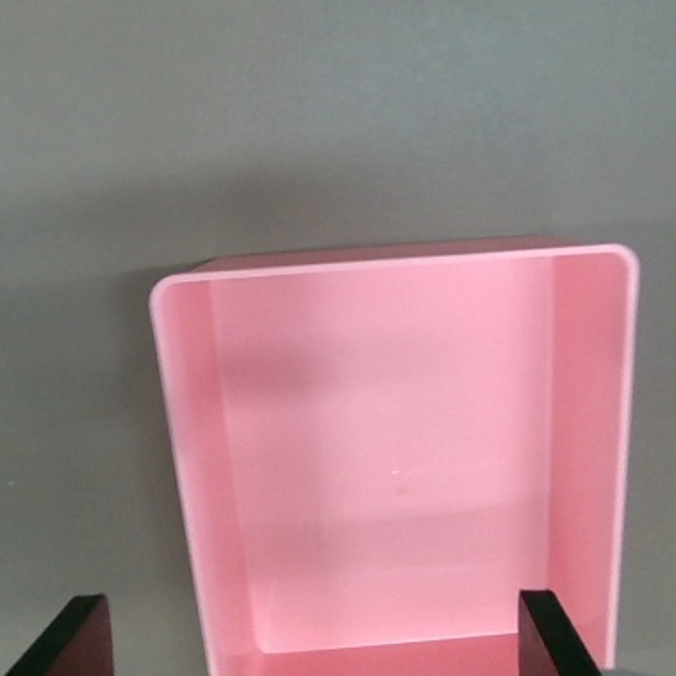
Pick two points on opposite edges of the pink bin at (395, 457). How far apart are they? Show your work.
Physical size ~ 24.2 cm
Opposite edges: (186, 524), (622, 494)
Apparent size = sqrt((622 - 186)**2 + (524 - 494)**2) = 437 px
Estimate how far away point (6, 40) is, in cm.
38.6
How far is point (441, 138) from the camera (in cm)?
41.3
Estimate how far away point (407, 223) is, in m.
0.428
